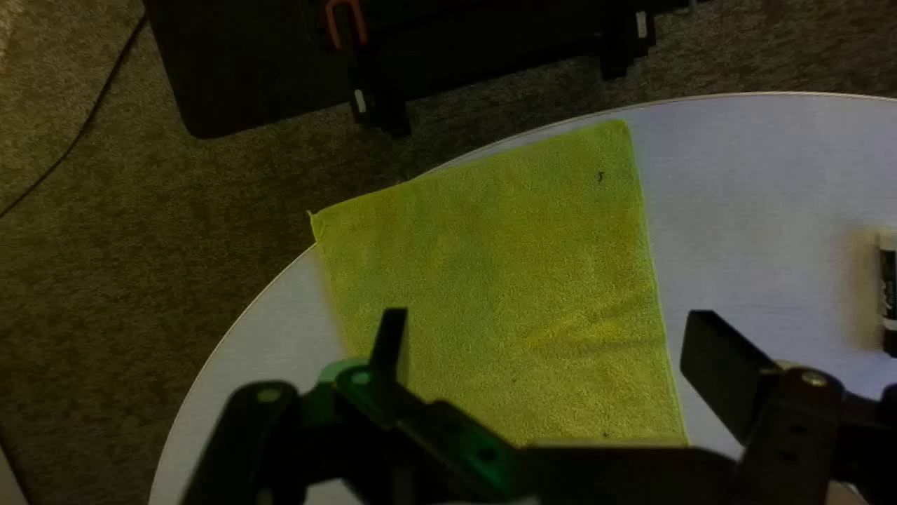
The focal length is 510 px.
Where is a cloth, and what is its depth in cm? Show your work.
Pixel: (500, 244)
Endpoints: (345, 342), (655, 280)
Apparent size = sqrt((655 - 345)^2 + (342 - 280)^2) = 316 px
Physical size: about 32.0 cm
Distance = focal length * physical size / apparent size = 510 * 32.0 / 316 = 51.6 cm
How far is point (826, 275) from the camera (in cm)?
46.8
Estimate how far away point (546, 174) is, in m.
0.48
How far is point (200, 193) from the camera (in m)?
1.38
